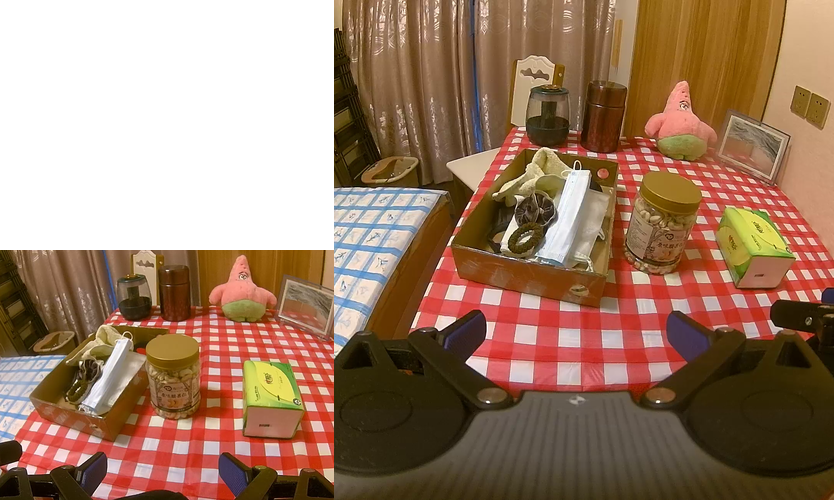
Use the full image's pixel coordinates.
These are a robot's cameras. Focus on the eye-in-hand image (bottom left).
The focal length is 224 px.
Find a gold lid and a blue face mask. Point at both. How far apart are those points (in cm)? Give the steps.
Gold lid: at (172, 349), depth ~ 36.7 cm
Blue face mask: at (111, 375), depth ~ 45.4 cm
Offset in the image plane ~ 12.7 cm
Depth offset = 45.4 - 36.7 = 8.7 cm
Straight-line distance = sqrt(offset in the image plane**2 + depth offset**2) = sqrt(12.7**2 + 8.7**2) = 15.4 cm
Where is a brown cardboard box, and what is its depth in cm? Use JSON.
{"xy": [104, 426], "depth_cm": 37.2}
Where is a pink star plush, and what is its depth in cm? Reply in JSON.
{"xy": [243, 292], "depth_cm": 62.2}
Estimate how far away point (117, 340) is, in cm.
50.3
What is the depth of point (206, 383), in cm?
49.1
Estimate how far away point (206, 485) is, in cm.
31.7
